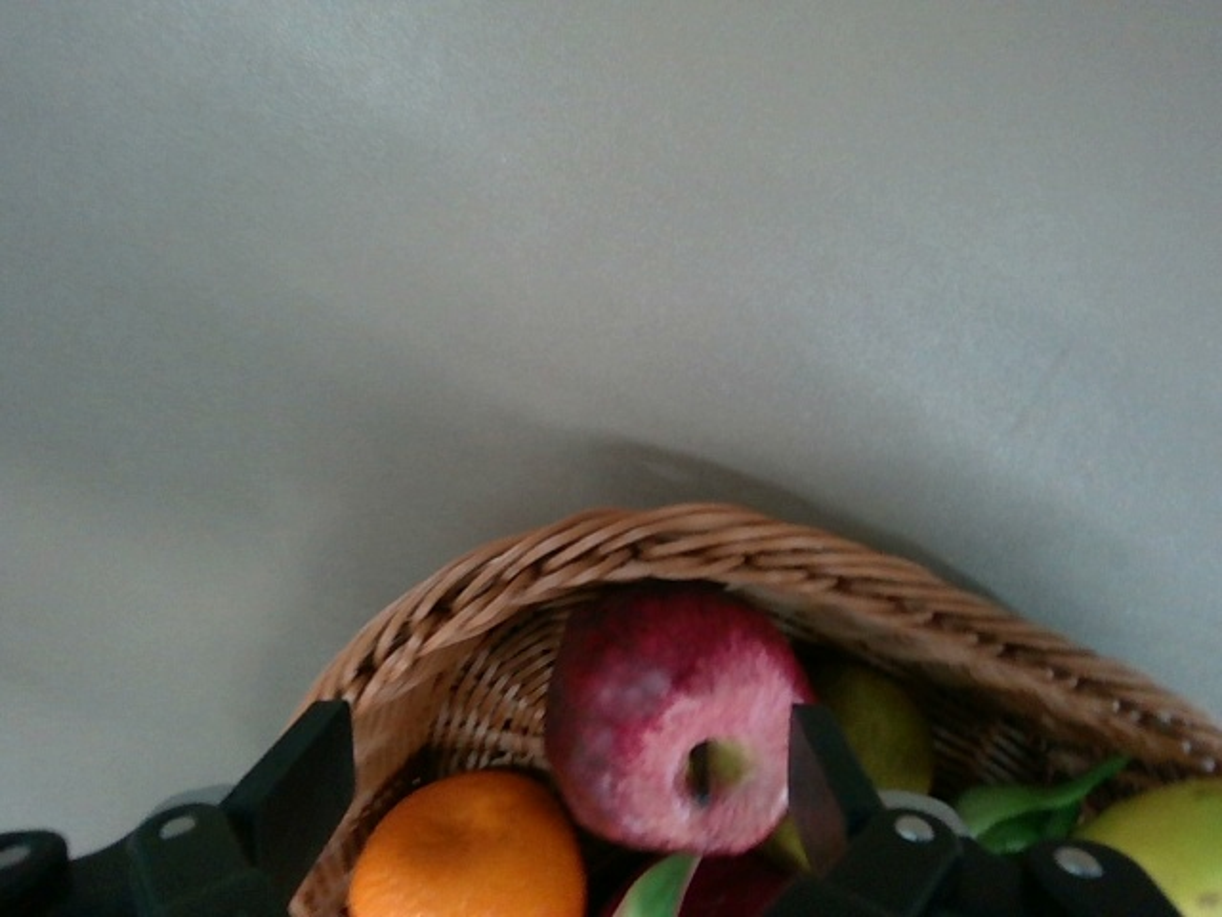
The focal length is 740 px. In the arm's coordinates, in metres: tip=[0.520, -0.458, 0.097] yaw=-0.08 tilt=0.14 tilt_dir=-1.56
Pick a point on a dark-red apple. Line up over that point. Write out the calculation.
Dark-red apple: pixel (678, 717)
Spot straight below the gripper: (575, 687)
Gap right in the image ≈ 0.025 m
Gap up in the image ≈ -0.002 m
Image right, in the arm's axes = (cos(yaw), sin(yaw)) = (cos(-0.08), sin(-0.08)) = (0.997, -0.080)
Image up, in the arm's axes = (-sin(yaw), cos(yaw)) = (0.080, 0.997)
Move = gap right * image right + gap up * image up = 0.025 * (0.997, -0.080) + (-0.002) * (0.080, 0.997) = (0.025, -0.004) m
Goal = tip + move = (0.520, -0.458) + (0.025, -0.004) = (0.545, -0.462) m
Length of the move = sqrt(0.025^2 + (-0.004)^2) = 0.025 m
Already lined up (within 0.02 m)? 0.025 >= 0.02, so no
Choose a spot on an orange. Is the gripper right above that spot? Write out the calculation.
Orange: pixel (468, 849)
Spot straight below the gripper: (575, 687)
Gap right in the image ≈ -0.034 m
Gap up in the image ≈ -0.061 m
Image right, in the arm's axes = (cos(yaw), sin(yaw)) = (cos(-0.08), sin(-0.08)) = (0.997, -0.080)
Image up, in the arm's axes = (-sin(yaw), cos(yaw)) = (0.080, 0.997)
Move = gap right * image right + gap up * image up = -0.034 * (0.997, -0.080) + (-0.061) * (0.080, 0.997) = (-0.039, -0.058) m
Goal = tip + move = (0.520, -0.458) + (-0.039, -0.058) = (0.481, -0.516) m
Length of the move = sqrt((-0.039)^2 + (-0.058)^2) = 0.070 m
Lined up (within 0.02 m)? 0.070 >= 0.02, so no
